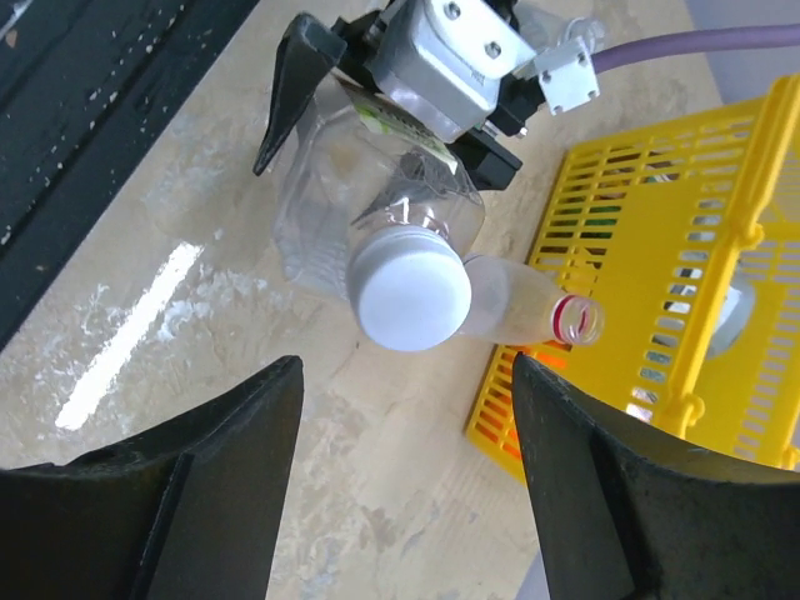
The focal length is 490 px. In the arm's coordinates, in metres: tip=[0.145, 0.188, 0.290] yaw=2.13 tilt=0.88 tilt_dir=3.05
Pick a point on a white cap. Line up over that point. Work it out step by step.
White cap: at (409, 293)
Going straight down, the gripper lands at: (189, 264)
Error right in the picture ≈ 0.008 m
Error up in the picture ≈ 0.020 m (measured in the arm's xy plane; from this camera angle, the point appears below the landing spot)
Picture right, in the arm's axes = (cos(yaw), sin(yaw)) = (cos(2.13), sin(2.13)) = (-0.531, 0.848)
Picture up, in the arm's axes = (-sin(yaw), cos(yaw)) = (-0.848, -0.531)
Move = error right × picture right + error up × picture up = 0.008 × (-0.531, 0.848) + 0.020 × (-0.848, -0.531) = (-0.021, -0.004) m
New position = tip + move = (0.145, 0.188) + (-0.021, -0.004) = (0.124, 0.184) m
Distance to move = √((-0.021)² + (-0.004)²) = 0.021 m
Lined up before the move (within 0.02 m)? 0.021 ≥ 0.02, so no
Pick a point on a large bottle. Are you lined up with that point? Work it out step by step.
Large bottle: at (520, 309)
Going straight down, the gripper lands at: (189, 264)
Error right in the picture ≈ 0.161 m
Error up in the picture ≈ -0.022 m
Picture right, in the arm's axes = (cos(yaw), sin(yaw)) = (cos(2.13), sin(2.13)) = (-0.531, 0.848)
Picture up, in the arm's axes = (-sin(yaw), cos(yaw)) = (-0.848, -0.531)
Move = error right × picture right + error up × picture up = 0.161 × (-0.531, 0.848) + (-0.022) × (-0.848, -0.531) = (-0.067, 0.148) m
New position = tip + move = (0.145, 0.188) + (-0.067, 0.148) = (0.078, 0.336) m
Distance to move = √((-0.067)² + 0.148²) = 0.162 m
Lined up (within 0.02 m)? 0.162 ≥ 0.02, so no
